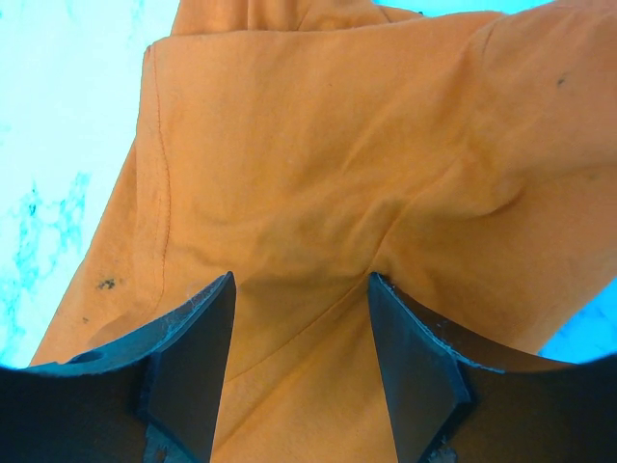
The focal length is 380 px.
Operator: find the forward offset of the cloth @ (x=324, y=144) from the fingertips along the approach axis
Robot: 1.9 inches
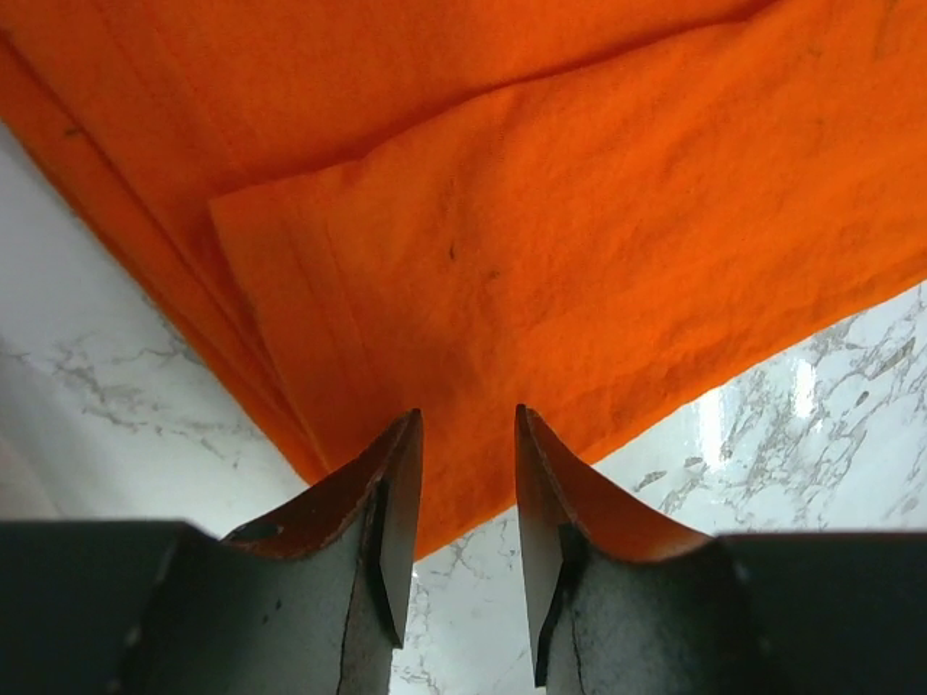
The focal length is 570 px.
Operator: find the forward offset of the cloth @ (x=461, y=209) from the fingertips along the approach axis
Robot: 1.3 inches
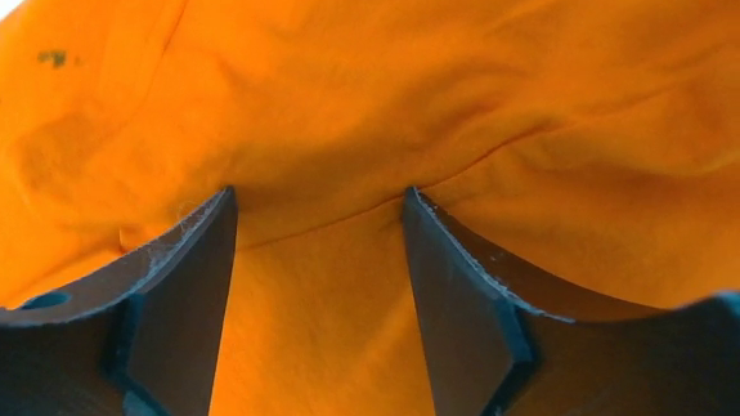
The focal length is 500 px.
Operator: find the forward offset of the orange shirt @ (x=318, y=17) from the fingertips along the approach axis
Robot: 1.6 inches
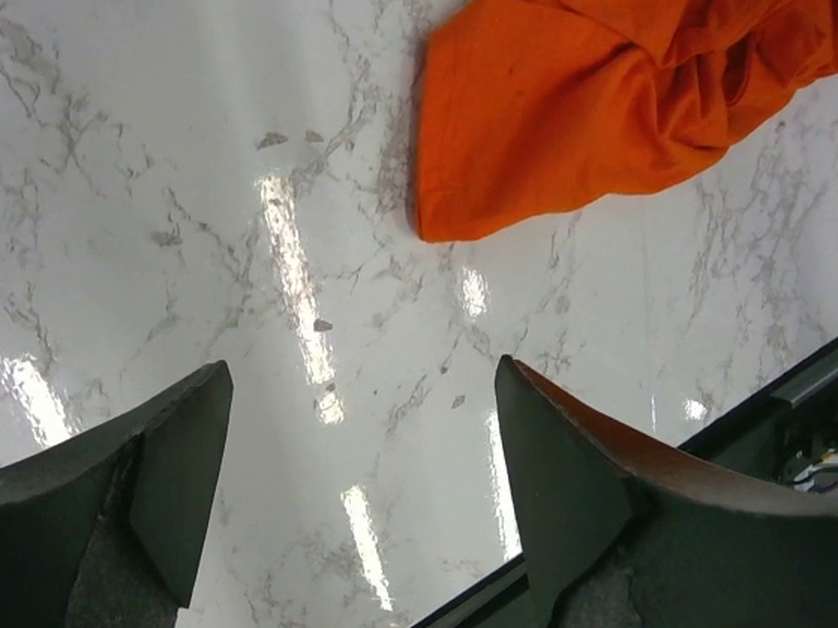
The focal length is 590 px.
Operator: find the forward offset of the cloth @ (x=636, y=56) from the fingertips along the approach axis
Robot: 8.7 inches
